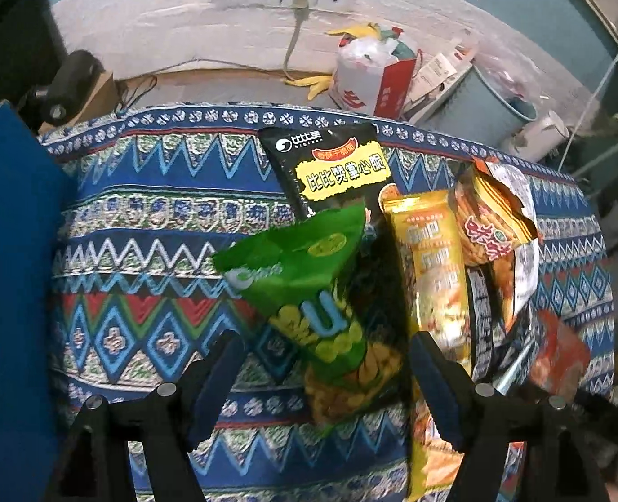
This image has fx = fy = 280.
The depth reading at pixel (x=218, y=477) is 12.7 cm.
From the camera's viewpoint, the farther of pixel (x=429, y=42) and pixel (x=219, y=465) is pixel (x=429, y=42).
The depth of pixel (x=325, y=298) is 11.8 cm.
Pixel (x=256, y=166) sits 19.3 cm from the camera.
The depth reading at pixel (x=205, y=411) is 7.1 cm.
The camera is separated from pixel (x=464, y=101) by 59.1 cm.
